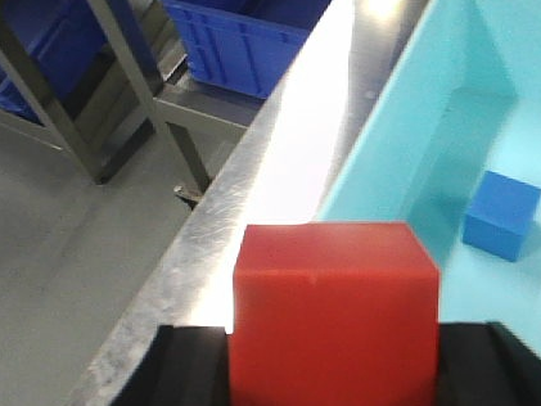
the steel posts at (118, 36) → the blue cube at (504, 215) length: 28 inches
closest between the steel posts at (118, 36) and the pale tub at (424, 100): the pale tub
measured depth of the table at (213, 256): 15 inches
